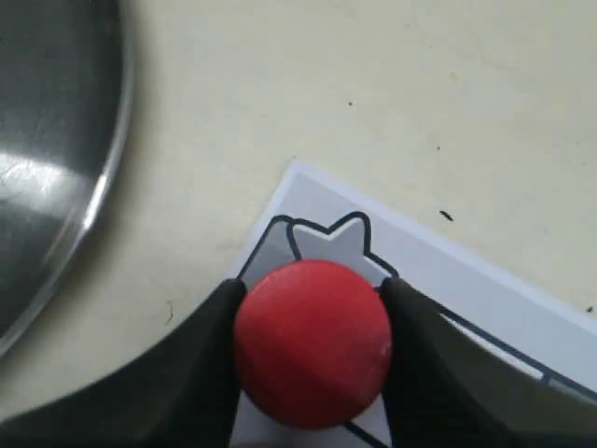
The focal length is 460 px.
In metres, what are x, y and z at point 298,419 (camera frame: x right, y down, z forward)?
(0.000, 0.044, 0.094)

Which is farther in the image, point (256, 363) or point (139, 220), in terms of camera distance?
point (139, 220)

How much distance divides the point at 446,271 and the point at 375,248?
2.4cm

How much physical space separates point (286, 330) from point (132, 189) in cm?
9.5

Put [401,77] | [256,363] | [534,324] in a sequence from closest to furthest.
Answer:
[256,363] → [534,324] → [401,77]

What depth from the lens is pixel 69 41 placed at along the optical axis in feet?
0.568

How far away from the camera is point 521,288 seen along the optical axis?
0.151 m

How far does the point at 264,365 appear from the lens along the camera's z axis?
0.096m

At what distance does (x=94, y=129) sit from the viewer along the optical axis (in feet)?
0.530

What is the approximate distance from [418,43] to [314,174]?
63 mm

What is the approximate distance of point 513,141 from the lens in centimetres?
16.1

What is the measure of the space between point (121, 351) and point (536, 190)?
0.149m

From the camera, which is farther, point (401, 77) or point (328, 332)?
point (401, 77)

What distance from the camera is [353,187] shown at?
0.161 m

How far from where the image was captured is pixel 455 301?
0.151 meters

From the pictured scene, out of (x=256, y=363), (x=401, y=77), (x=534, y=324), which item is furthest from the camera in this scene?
(x=401, y=77)

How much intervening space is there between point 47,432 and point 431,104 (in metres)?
0.151

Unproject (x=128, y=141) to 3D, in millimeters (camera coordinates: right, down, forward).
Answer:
(-62, -24, 169)

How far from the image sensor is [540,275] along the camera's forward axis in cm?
15.1

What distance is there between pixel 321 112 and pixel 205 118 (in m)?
0.043

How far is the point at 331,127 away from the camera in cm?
16.6

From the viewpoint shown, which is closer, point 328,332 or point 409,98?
point 328,332

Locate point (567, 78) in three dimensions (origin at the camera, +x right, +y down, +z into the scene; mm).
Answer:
(96, -45, 165)
